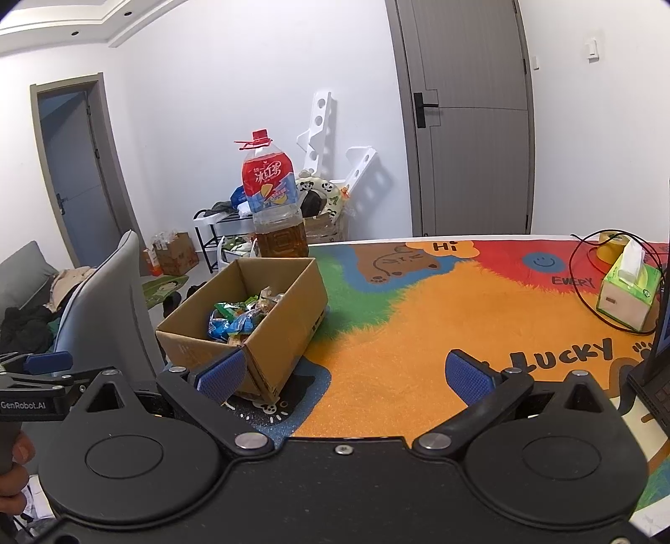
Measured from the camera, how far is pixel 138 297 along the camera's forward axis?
2.073 ft

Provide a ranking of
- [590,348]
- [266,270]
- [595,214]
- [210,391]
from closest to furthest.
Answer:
1. [210,391]
2. [590,348]
3. [266,270]
4. [595,214]

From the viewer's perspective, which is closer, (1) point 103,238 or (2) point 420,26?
(2) point 420,26

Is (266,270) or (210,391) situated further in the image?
(266,270)

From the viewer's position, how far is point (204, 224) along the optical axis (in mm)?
2140

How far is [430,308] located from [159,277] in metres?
2.703

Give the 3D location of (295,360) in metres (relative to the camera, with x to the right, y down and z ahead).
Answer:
(-0.062, 0.107, 0.383)

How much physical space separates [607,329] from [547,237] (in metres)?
0.343

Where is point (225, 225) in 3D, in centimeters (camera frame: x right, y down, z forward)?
(-96.1, -41.5, 238.9)

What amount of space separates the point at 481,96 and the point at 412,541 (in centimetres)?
210.7

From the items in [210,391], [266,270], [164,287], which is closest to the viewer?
[210,391]

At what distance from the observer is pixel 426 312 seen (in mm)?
467

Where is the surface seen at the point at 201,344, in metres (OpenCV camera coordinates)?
(-0.155, 0.074, 0.310)

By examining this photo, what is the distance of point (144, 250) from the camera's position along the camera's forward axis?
2.483 meters

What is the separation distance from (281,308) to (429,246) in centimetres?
41.2

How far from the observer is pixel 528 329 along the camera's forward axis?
0.389 m

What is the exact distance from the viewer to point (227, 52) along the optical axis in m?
1.677

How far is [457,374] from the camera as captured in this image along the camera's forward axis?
11.7cm

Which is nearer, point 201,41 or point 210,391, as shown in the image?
point 210,391

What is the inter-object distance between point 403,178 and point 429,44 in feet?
3.037

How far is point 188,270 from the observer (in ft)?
8.215

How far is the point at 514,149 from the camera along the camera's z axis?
1692mm

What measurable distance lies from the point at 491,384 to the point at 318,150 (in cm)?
196.4
